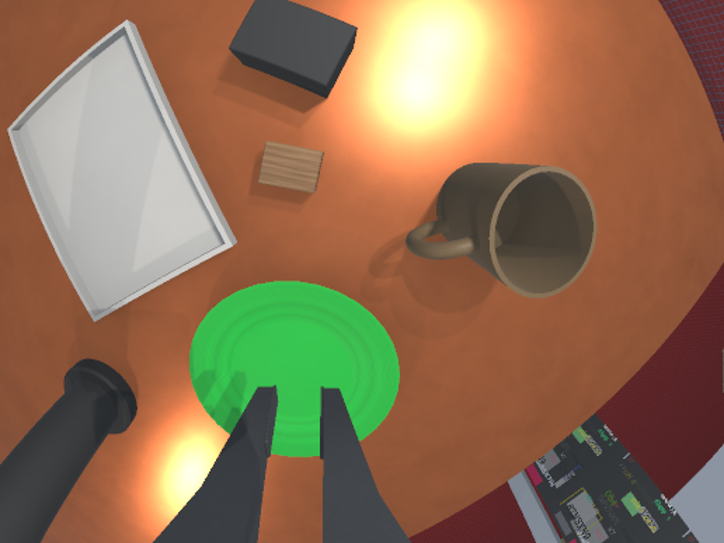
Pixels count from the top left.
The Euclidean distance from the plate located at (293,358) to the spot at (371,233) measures 0.125 metres.
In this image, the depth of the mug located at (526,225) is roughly 0.266 metres.
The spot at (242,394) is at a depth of 0.307 metres.
